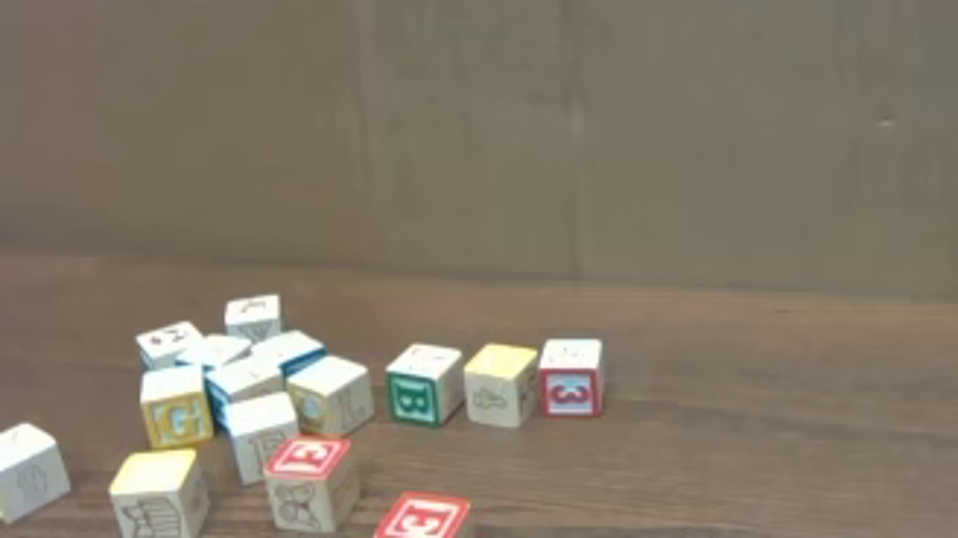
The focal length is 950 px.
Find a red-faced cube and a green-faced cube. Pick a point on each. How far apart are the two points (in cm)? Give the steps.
Red-faced cube: pixel (573, 355), depth ≈ 49.1 cm
Green-faced cube: pixel (424, 372), depth ≈ 48.7 cm
Gap in the image plane ≈ 7.7 cm
Depth gap = 49.1 - 48.7 = 0.4 cm
Total distance = √(gap in the image plane² + depth gap²) = √(7.7² + 0.4²) = 7.7 cm
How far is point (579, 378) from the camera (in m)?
0.48
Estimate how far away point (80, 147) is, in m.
0.73
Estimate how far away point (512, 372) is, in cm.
48.2
